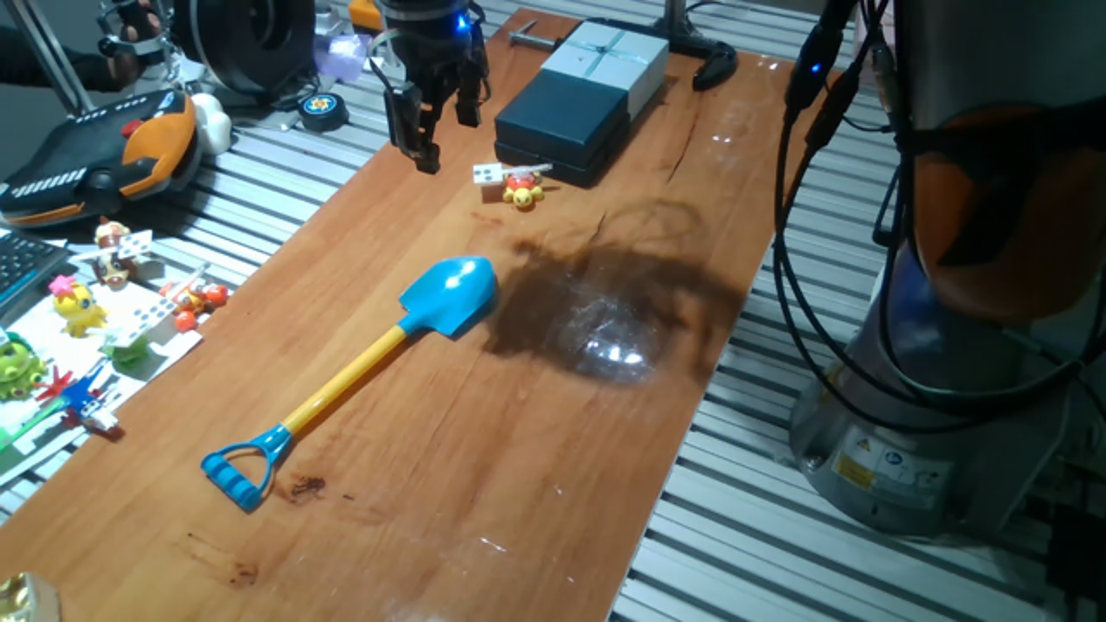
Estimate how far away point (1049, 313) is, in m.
0.497
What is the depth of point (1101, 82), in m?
0.445
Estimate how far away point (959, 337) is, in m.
0.545
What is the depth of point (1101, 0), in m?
0.431
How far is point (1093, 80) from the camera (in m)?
0.444
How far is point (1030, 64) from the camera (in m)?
0.448
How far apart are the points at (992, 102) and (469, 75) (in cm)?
49.3
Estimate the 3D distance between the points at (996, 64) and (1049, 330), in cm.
17.4
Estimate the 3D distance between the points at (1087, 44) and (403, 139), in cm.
54.5
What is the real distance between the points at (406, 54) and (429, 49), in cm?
2.4
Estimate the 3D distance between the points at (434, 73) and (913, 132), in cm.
43.6
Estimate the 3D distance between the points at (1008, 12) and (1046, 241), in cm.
13.4
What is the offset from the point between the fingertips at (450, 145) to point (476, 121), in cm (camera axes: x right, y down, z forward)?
2.6, -3.0, 1.8
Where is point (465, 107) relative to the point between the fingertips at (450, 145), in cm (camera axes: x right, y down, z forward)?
1.5, -4.3, 1.1
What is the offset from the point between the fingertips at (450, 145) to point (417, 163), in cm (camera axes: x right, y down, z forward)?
-2.7, 2.6, -4.4
